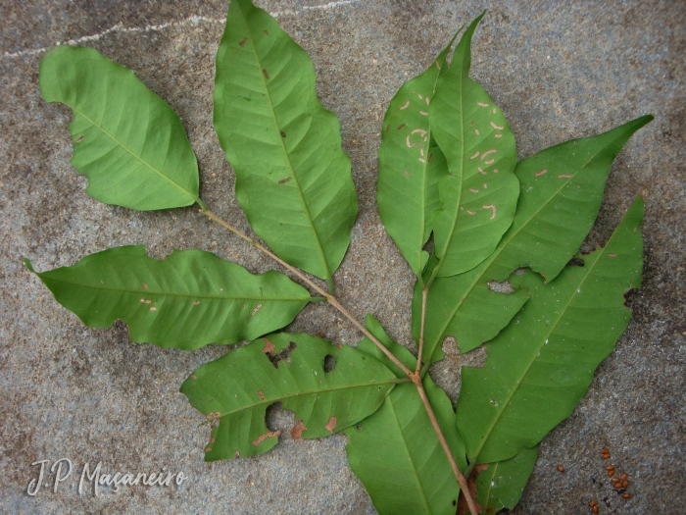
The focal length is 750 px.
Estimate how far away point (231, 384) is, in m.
0.27
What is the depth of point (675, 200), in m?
0.28
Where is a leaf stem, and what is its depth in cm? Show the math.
Pixel: (372, 338)
Opposite edges: (199, 203), (475, 512)
Size in pixels = sqrt((475 - 199)^2 + (512 - 203)^2) = 414 px
Real size: about 15.1 cm
Depth = focal length * real size / size in pixels = 750 * 15.1 / 414 = 27.4 cm
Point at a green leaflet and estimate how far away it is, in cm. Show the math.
Pixel: (174, 296)
Opposite edges: (29, 269), (302, 308)
Size in pixels = sqrt((302 - 29)^2 + (308 - 269)^2) = 276 px
Real size: about 9.9 cm
Depth = focal length * real size / size in pixels = 750 * 9.9 / 276 = 26.9 cm
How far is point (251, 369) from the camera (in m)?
0.27
